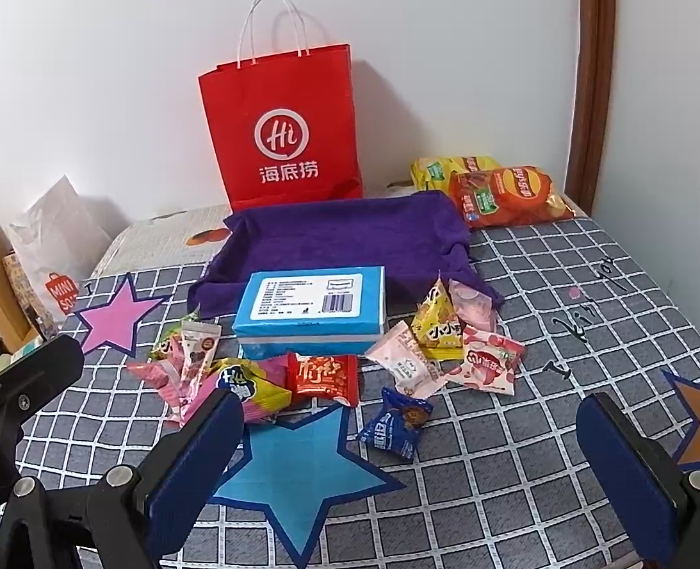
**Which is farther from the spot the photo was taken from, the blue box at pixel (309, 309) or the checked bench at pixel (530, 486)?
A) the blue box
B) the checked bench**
A

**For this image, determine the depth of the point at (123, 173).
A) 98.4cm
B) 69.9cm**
B

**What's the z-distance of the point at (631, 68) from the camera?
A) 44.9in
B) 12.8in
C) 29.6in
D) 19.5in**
D

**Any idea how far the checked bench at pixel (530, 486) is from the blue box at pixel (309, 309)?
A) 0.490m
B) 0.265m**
B

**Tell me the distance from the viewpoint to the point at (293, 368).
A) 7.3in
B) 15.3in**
B

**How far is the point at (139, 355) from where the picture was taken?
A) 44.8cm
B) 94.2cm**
A

